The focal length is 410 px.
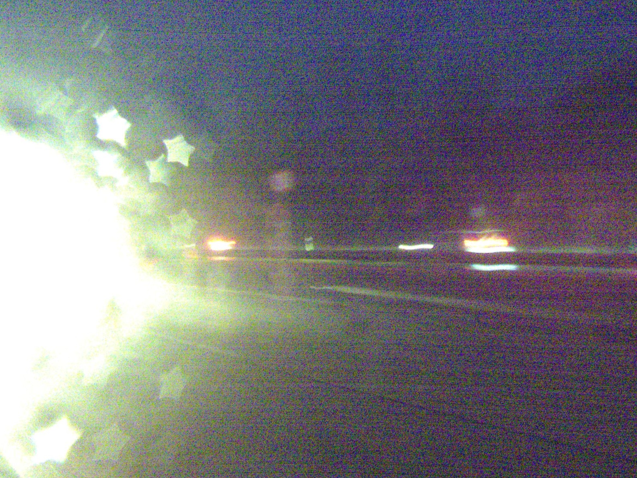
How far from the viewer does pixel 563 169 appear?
25.4 m

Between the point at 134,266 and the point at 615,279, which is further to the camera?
the point at 134,266

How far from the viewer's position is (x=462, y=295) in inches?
342

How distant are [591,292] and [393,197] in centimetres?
2430

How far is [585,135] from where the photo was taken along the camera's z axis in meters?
27.4

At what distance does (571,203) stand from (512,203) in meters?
3.21

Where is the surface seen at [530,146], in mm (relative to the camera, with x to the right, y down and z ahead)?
(15198, -6450, 29979)

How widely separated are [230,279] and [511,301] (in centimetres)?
905

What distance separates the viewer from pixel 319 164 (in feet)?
110

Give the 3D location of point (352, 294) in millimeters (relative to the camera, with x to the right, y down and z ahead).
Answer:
(832, 1343, 10214)

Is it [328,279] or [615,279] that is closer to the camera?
[615,279]

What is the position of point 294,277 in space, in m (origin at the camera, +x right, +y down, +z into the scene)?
(-0.80, 1.23, 13.34)

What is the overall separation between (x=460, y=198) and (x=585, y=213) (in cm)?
698

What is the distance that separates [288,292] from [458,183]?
26.1m

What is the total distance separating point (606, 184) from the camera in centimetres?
2272

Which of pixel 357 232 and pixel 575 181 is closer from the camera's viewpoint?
pixel 575 181

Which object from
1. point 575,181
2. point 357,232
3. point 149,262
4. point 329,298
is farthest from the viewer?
point 357,232

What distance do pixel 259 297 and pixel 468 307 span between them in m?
5.27

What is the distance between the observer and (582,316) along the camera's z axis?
7148 mm

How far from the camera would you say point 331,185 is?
33.3 metres

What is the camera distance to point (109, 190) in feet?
212

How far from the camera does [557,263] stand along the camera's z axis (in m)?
9.37

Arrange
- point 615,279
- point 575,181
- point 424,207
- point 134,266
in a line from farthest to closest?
point 424,207 > point 575,181 > point 134,266 > point 615,279
